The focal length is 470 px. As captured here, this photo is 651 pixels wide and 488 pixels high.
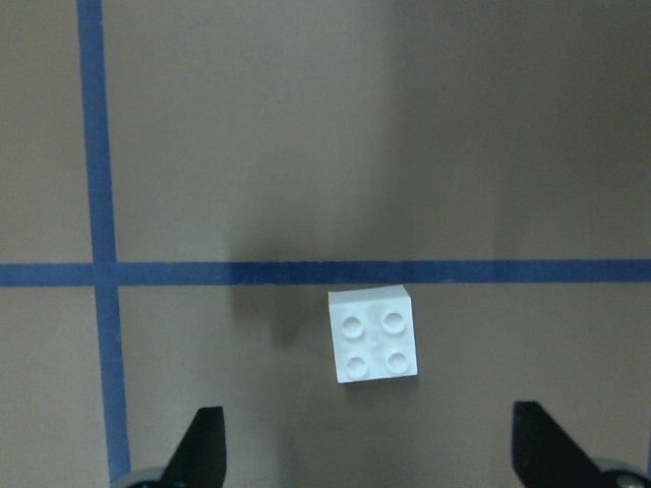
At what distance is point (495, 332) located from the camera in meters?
0.20

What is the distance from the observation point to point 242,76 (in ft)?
0.62

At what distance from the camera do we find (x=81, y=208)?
19.5 centimetres

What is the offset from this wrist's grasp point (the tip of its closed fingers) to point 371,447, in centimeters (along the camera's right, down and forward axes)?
(0.7, 3.2, 4.8)

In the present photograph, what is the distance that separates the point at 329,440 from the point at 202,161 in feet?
0.43

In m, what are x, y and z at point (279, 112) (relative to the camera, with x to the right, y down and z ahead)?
(-0.020, -0.054, 0.191)

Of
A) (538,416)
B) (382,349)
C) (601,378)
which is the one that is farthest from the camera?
(601,378)

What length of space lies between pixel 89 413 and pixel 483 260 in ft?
0.60

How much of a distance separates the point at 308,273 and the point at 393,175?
0.177 feet

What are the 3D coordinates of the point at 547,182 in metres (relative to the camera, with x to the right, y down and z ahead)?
(0.090, -0.026, 0.194)

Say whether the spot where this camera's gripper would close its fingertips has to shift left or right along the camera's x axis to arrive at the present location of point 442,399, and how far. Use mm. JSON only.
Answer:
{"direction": "right", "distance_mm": 38}

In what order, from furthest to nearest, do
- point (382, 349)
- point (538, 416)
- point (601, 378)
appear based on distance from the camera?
point (601, 378), point (382, 349), point (538, 416)

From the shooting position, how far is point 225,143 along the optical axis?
192mm

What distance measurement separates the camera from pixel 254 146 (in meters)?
0.19

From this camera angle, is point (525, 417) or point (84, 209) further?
point (84, 209)

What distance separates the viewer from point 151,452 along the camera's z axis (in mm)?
208

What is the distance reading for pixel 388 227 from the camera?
19.7 cm

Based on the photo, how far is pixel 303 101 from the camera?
0.624ft

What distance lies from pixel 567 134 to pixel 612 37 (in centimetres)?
4.2

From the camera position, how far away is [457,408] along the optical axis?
0.21 metres

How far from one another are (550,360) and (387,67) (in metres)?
0.14

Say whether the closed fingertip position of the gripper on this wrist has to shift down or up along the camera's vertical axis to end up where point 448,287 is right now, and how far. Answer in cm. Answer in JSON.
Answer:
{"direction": "up", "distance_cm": 4.0}

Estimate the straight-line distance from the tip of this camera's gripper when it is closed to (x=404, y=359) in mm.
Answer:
32

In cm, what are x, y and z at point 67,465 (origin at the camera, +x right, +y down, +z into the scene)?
(-11.5, 9.7, 20.8)

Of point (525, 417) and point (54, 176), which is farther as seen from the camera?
point (54, 176)

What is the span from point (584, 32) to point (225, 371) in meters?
0.20
